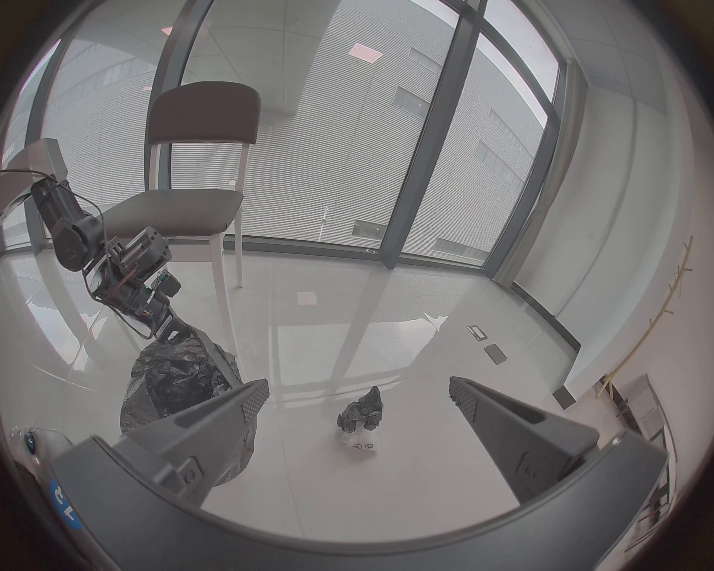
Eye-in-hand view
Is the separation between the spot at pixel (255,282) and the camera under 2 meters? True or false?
true
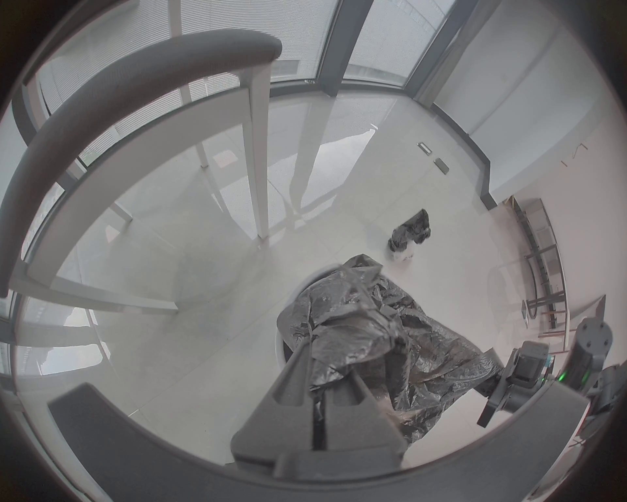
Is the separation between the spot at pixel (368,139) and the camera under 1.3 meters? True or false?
true
